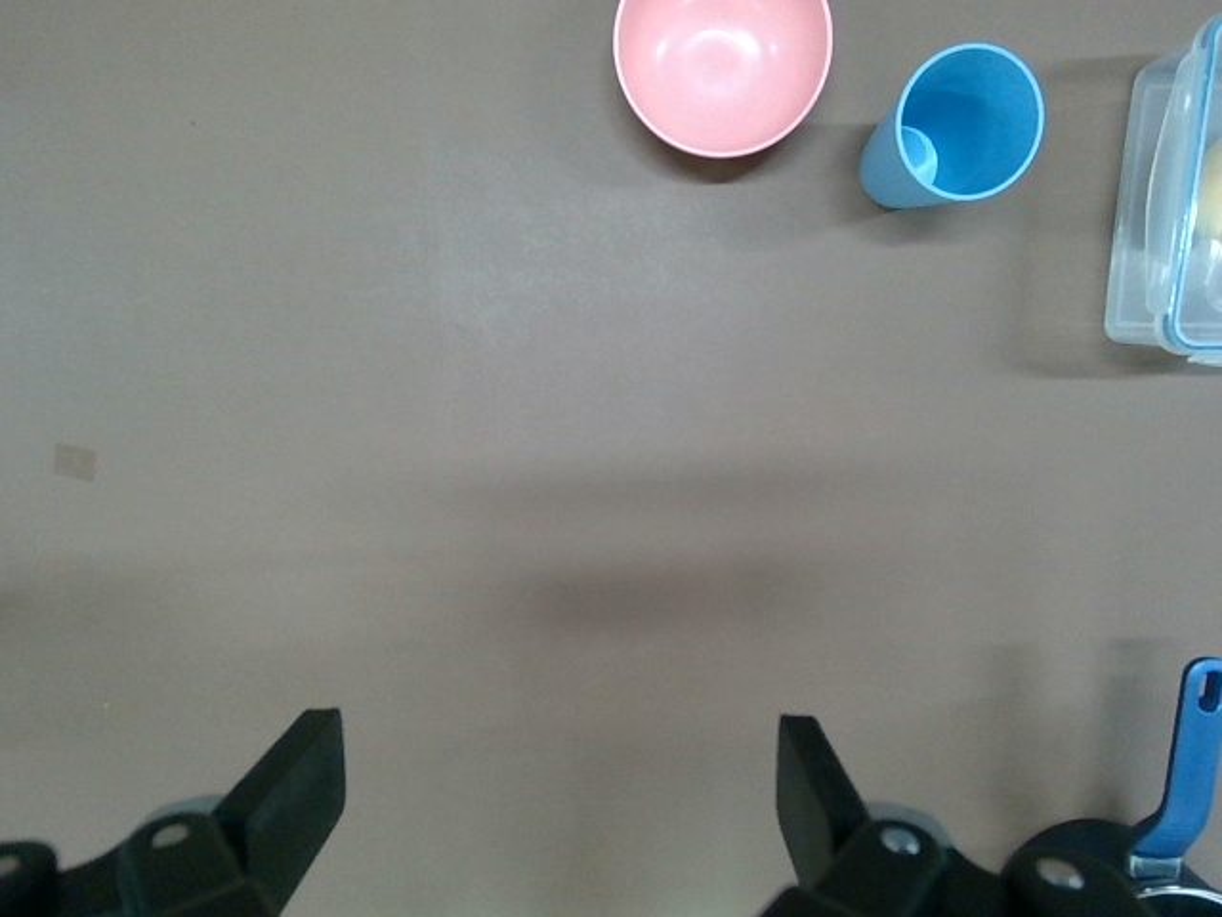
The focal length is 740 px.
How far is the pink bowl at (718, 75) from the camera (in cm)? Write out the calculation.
Physical size: about 12.8 cm
Edge pixels: (619, 79), (823, 79)
Size in the image = 823 - 619 = 204 px
Distance = focal length * physical size / size in the image = 740 * 12.8 / 204 = 46.4 cm
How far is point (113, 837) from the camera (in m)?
0.592
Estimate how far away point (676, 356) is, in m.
0.534
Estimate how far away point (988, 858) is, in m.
0.599
